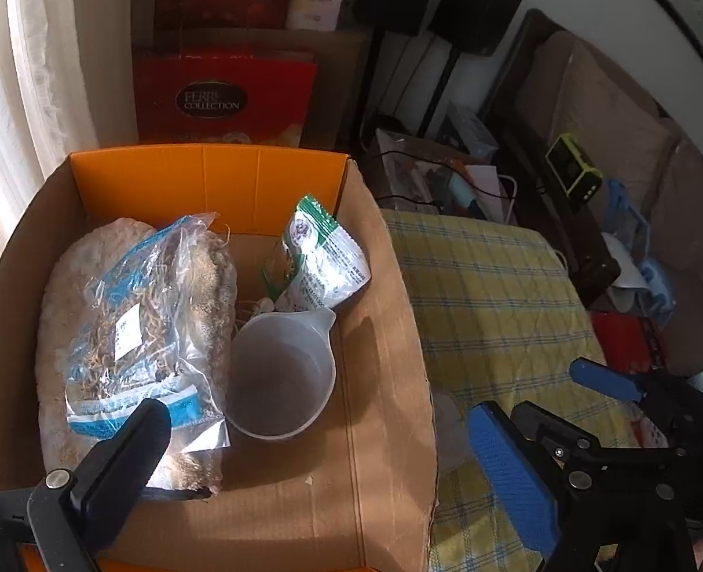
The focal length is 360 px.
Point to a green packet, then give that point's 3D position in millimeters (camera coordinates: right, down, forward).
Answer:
(322,258), at (-20, -19, 246)

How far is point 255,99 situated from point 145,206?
0.34 meters

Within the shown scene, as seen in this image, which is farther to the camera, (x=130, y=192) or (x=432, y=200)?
(x=432, y=200)

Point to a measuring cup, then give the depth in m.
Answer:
(281,374), 0.229 m

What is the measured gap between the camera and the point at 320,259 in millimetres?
246

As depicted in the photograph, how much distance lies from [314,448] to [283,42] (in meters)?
0.60

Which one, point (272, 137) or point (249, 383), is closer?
point (249, 383)

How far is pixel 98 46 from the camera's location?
0.731ft

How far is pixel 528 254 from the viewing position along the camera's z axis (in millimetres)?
420

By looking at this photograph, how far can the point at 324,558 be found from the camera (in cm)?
17.8

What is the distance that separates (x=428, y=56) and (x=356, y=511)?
1042mm

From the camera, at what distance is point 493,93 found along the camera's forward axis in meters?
0.93

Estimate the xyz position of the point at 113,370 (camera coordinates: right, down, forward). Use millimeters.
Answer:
(-128, 45, 158)

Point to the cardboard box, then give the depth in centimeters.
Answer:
(380, 368), 21.7 centimeters

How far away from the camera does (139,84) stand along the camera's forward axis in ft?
1.36

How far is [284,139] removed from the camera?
584 mm

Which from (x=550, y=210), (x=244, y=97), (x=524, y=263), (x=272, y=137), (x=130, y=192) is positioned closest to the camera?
(x=130, y=192)

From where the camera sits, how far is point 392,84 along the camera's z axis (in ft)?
2.99

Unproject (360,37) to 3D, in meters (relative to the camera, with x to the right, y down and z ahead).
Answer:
(0.028, -0.461, 0.548)

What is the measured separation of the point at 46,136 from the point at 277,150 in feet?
0.73

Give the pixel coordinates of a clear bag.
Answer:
(136, 334)
